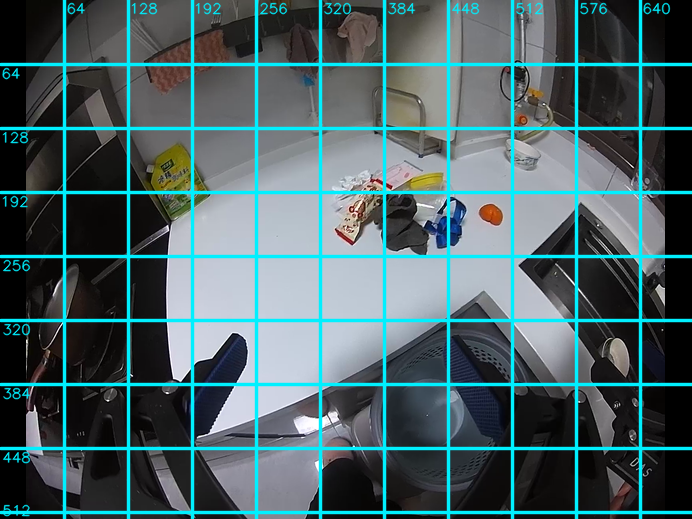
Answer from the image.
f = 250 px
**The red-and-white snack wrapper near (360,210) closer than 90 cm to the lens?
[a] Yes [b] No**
a

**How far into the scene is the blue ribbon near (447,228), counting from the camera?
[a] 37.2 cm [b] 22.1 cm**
a

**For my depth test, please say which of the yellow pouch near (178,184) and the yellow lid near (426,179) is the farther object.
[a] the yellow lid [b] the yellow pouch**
b

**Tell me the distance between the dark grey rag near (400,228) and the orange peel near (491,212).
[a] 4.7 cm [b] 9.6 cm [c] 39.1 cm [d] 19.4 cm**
d

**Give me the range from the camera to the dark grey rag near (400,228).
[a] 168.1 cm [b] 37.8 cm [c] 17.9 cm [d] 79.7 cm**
b

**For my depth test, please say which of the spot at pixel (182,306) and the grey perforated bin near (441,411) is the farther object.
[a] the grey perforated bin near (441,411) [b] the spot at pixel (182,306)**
a

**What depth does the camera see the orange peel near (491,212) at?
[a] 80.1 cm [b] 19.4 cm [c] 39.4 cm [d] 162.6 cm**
c

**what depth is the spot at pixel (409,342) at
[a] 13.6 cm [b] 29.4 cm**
b

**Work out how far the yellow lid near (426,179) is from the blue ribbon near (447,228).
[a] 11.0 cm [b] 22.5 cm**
a

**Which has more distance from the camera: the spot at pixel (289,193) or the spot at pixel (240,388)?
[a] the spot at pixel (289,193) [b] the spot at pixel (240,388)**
a

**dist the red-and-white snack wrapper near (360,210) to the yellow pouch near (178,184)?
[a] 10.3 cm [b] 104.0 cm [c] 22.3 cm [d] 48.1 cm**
d

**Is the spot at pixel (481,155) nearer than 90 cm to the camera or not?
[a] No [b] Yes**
b

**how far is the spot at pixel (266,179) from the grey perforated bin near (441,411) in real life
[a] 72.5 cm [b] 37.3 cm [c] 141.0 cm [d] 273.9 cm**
a

